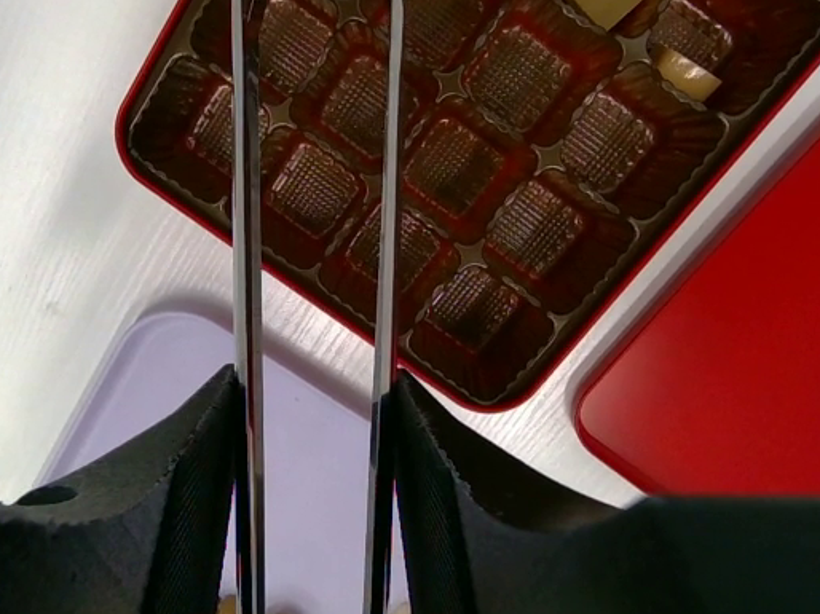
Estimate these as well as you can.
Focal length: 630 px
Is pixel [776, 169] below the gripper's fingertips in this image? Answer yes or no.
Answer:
no
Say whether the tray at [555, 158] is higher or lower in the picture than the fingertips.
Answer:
higher
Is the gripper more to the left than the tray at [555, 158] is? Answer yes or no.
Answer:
yes
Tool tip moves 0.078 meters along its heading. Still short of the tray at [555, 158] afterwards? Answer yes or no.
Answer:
yes
